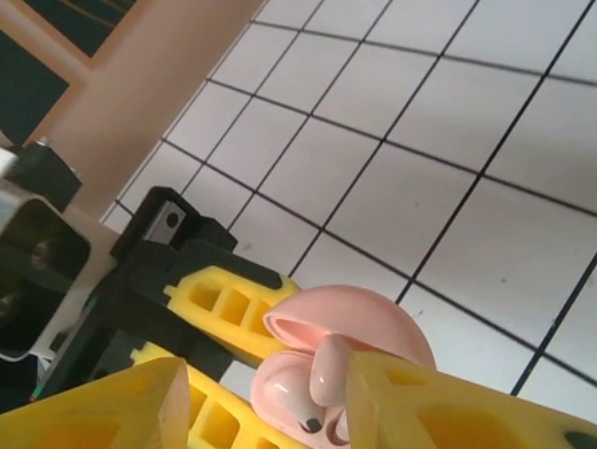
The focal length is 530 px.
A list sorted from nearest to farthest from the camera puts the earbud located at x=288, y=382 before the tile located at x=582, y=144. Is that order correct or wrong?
Correct
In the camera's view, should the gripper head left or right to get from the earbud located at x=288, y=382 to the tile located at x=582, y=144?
Right
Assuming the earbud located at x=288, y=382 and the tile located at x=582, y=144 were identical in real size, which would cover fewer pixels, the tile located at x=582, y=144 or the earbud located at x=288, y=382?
The tile
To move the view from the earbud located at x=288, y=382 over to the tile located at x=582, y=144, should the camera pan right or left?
Right
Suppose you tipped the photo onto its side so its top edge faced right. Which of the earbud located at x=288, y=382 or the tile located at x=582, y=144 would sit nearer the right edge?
The tile
